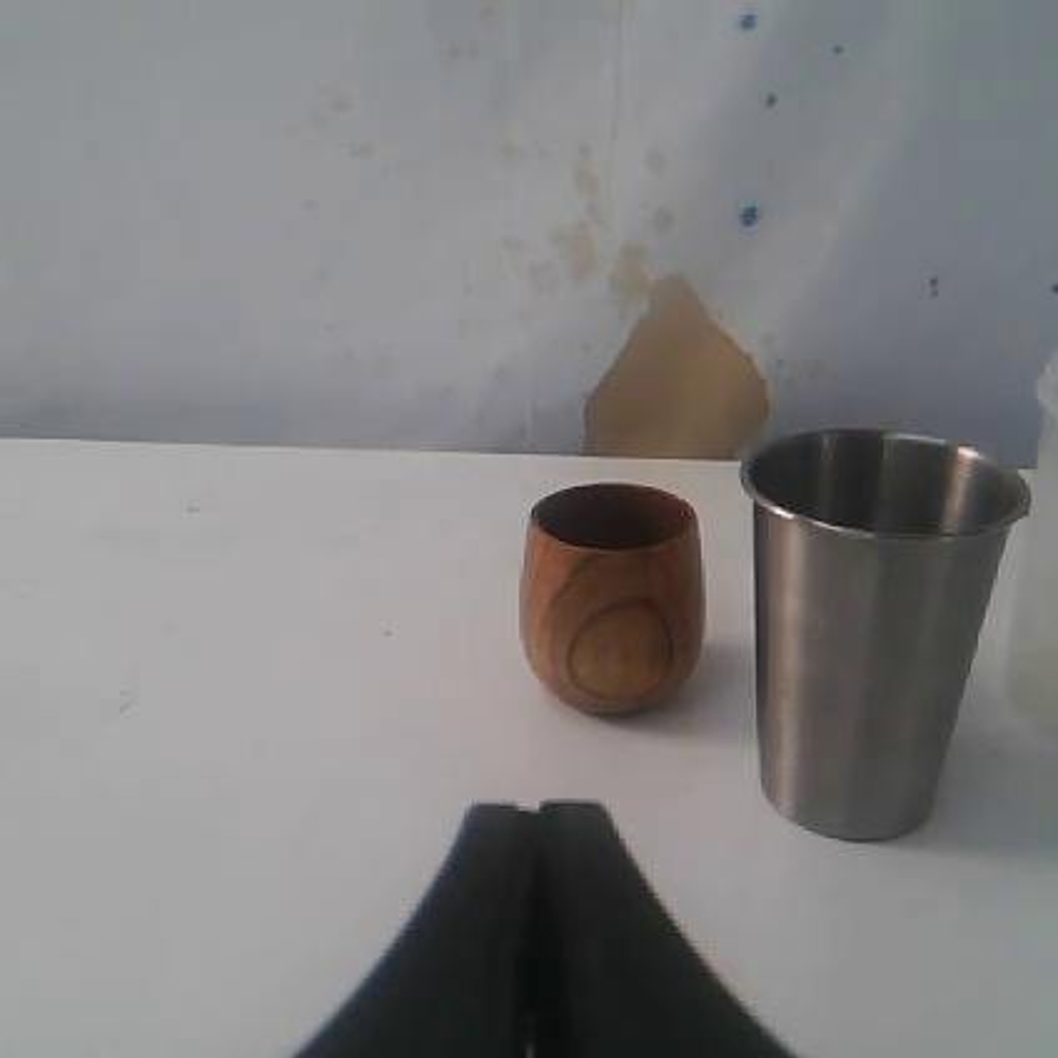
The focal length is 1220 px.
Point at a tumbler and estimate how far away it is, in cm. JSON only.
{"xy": [884, 625], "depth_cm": 37.6}
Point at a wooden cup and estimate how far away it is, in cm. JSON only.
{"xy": [615, 600], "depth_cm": 45.9}
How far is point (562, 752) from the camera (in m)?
0.475
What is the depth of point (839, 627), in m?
0.381
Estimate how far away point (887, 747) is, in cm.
40.3
